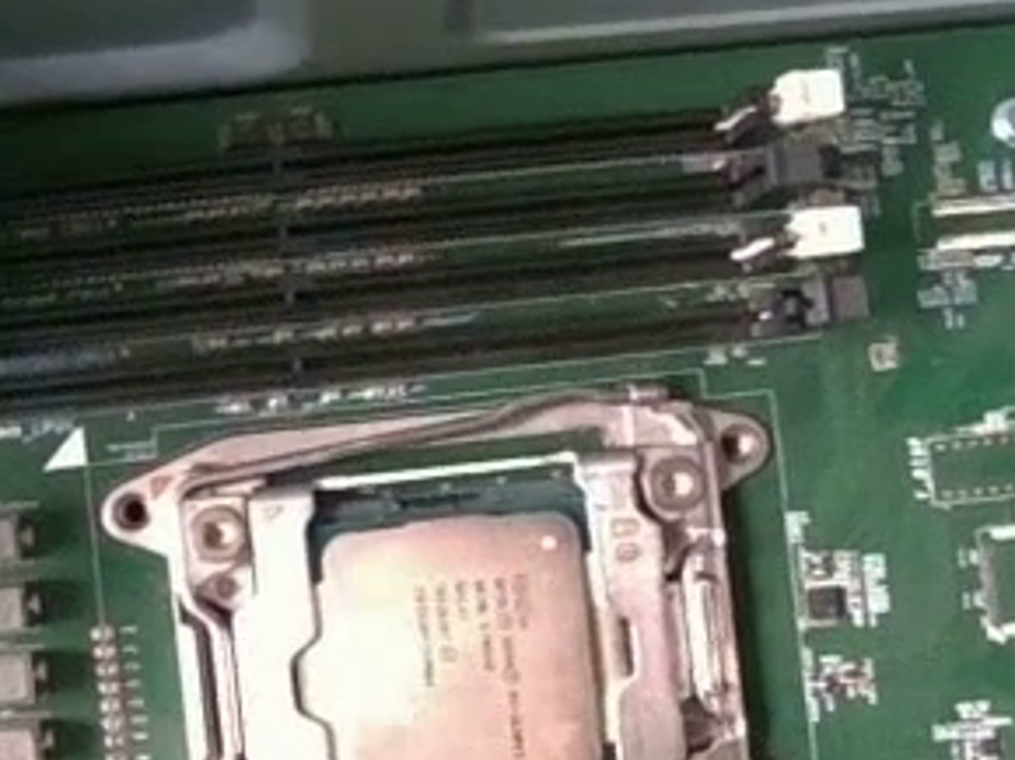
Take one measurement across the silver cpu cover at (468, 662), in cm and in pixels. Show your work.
Physical span ~ 8.3 cm
Edge pixels: (184, 693), (734, 634)
Span in the image = sqrt((734 - 184)**2 + (693 - 634)**2) = 553 px
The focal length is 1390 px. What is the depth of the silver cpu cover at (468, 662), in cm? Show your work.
Distance = focal length * physical span / span in the image = 1390 * 8.3 / 553 = 20.9 cm
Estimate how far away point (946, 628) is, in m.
0.216
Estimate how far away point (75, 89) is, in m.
0.215
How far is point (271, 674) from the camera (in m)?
0.206
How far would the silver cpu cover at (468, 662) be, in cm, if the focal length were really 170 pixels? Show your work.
Distance = focal length * physical span / span in the image = 170 * 8.3 / 553 = 2.6 cm
